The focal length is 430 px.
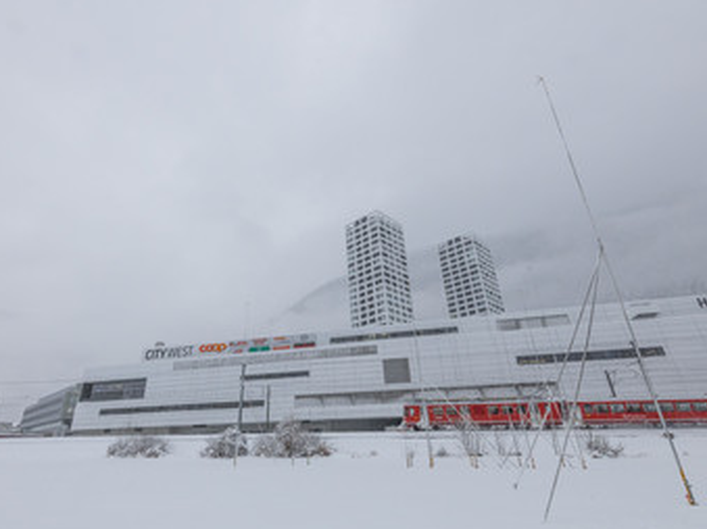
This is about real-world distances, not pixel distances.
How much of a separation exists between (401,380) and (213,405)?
97.1 feet

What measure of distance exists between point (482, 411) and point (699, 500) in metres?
30.3

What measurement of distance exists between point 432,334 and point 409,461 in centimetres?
4596

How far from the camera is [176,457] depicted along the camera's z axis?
26.5 meters

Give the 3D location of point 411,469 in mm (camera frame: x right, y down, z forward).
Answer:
(2403, 9226, 19510)

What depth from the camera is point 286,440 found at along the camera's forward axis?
2668 centimetres

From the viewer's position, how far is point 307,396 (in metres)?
63.5

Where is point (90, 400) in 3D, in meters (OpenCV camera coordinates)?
(-46.36, 24.50, 71.68)

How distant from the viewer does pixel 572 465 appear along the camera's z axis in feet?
67.2

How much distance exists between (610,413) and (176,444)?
3825 centimetres

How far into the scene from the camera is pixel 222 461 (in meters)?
23.9

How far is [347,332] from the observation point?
222 feet

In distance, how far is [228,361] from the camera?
68.8 meters

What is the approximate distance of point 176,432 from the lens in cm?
6640

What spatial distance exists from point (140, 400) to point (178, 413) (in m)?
7.89

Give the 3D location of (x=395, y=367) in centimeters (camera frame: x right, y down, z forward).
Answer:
(547, 1542, 6349)

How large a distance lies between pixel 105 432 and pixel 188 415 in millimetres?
16481

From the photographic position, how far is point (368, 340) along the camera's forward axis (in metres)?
66.1
